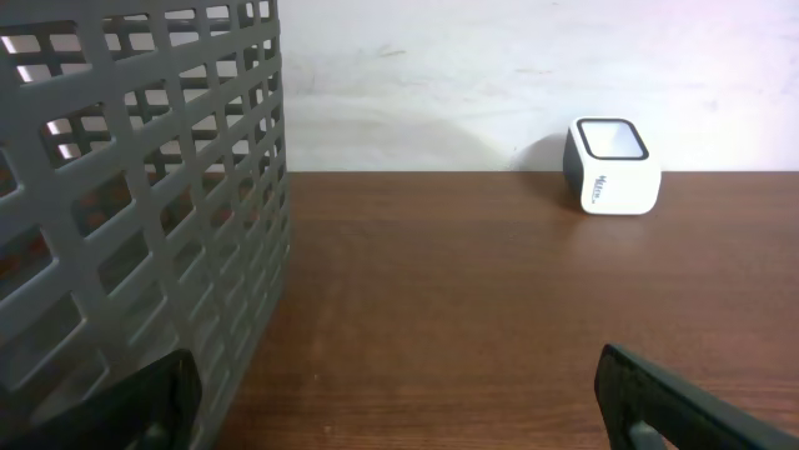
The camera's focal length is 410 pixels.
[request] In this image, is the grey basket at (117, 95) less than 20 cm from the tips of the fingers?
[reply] Yes
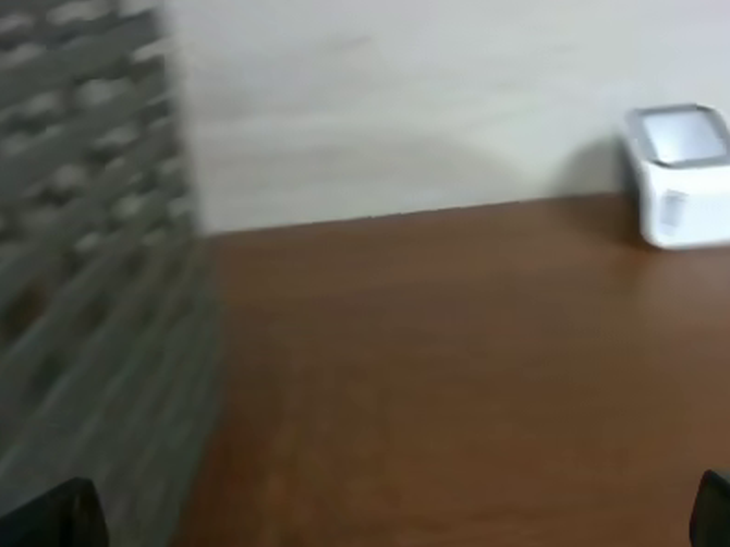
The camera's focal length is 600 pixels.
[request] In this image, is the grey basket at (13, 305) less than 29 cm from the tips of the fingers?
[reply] Yes
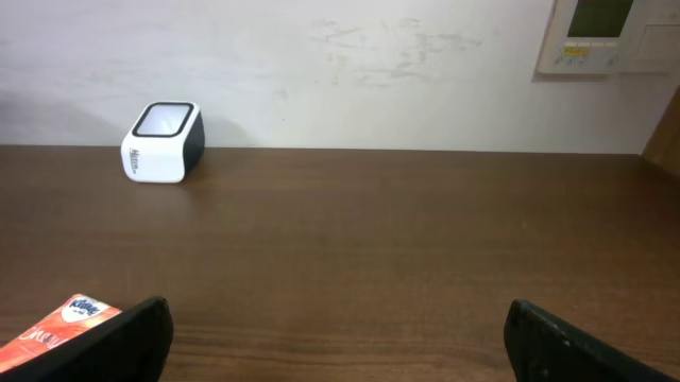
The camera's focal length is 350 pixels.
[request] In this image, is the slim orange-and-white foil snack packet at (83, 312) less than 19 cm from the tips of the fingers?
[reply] No
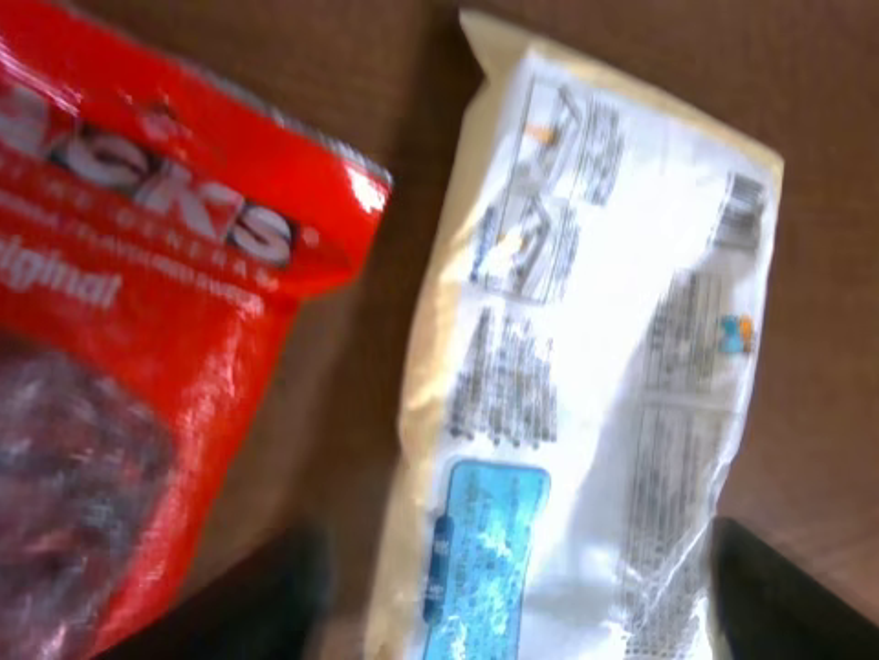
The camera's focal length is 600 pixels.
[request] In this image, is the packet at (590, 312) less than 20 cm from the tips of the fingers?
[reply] Yes
